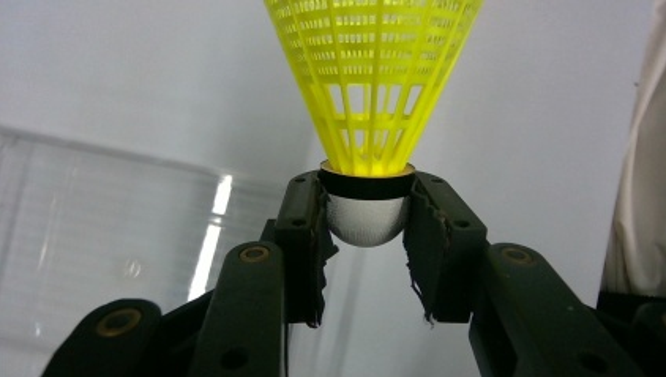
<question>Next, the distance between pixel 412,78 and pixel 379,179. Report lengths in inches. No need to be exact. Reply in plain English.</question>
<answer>It's about 1in.</answer>
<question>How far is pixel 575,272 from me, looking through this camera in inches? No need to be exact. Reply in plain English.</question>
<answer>Estimated at 9in.</answer>
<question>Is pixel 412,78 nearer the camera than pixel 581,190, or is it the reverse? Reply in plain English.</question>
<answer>Pixel 412,78 is nearer the lens.</answer>
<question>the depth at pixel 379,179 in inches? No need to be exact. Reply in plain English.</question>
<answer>The camera is 4in from pixel 379,179.</answer>
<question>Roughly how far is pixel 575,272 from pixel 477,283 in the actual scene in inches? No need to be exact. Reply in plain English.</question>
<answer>Approximately 8in.</answer>
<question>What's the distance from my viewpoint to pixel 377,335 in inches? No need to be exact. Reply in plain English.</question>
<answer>9in, roughly.</answer>
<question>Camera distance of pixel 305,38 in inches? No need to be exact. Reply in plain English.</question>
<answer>Its depth is about 3in.</answer>
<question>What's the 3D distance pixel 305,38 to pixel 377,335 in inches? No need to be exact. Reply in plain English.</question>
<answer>Close to 8in.</answer>
